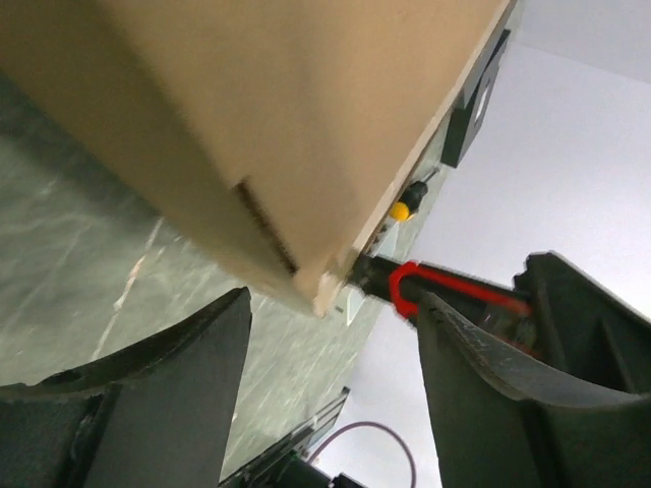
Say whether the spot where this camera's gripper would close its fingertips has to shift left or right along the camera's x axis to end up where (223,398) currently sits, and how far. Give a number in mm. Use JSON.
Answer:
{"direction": "left", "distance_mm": 30}

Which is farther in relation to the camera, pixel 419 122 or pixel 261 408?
pixel 261 408

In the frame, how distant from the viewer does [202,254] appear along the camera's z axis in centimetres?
21.1

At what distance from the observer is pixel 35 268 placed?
0.137 m

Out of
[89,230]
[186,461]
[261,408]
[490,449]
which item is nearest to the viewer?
[490,449]

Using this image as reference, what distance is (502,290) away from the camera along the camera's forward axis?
7.61 inches

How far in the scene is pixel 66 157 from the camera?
13.0cm

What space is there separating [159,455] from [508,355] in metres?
0.070

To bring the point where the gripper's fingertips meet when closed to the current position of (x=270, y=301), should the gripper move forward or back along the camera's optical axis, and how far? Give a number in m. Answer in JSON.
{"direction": "forward", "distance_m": 0.155}

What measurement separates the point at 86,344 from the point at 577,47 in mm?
839

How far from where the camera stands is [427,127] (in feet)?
0.712

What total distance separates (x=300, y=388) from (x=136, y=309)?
330mm

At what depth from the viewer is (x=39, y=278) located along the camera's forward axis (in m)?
0.139

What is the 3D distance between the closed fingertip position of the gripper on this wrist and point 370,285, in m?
0.064

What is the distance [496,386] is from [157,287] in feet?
0.516

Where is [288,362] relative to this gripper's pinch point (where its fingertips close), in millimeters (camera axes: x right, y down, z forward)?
(-36, 89, 252)

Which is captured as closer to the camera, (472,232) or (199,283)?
(199,283)

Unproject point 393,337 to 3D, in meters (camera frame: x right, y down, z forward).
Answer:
(0.123, 0.168, 0.787)

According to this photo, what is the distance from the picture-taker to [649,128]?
699 millimetres

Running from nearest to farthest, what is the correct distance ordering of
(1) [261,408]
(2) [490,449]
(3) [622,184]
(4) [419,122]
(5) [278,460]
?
(2) [490,449], (4) [419,122], (1) [261,408], (5) [278,460], (3) [622,184]

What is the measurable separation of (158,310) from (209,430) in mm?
105

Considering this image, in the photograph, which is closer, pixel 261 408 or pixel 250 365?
pixel 250 365

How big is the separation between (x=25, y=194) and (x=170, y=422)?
0.266ft

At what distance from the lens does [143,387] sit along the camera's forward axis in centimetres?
7.4

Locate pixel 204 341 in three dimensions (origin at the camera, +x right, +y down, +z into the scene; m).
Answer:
(-0.028, 0.023, 0.103)

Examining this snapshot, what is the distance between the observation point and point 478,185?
772 millimetres

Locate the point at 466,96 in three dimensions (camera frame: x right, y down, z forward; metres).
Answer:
(0.158, -0.166, 0.483)
